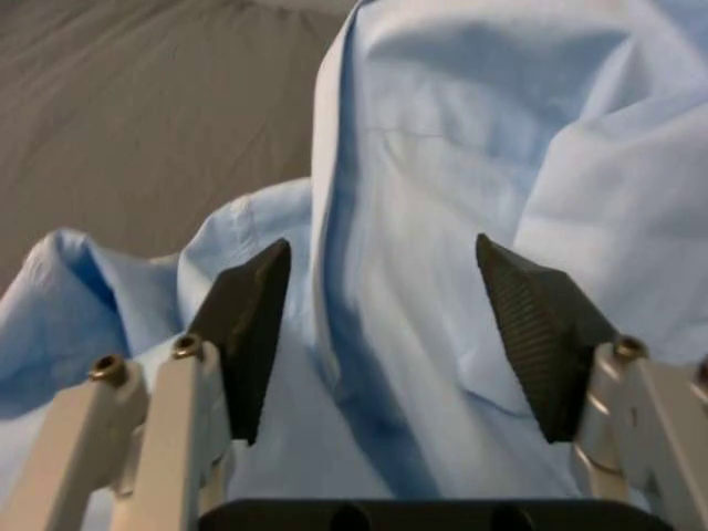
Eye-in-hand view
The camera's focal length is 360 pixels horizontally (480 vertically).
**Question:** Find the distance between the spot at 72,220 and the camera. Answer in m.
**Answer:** around 0.352 meters

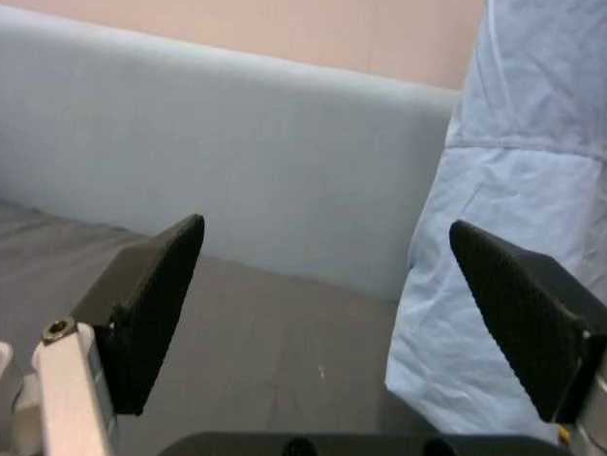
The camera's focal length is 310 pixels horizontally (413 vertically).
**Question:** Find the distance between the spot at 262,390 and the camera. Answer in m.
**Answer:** around 0.440 meters

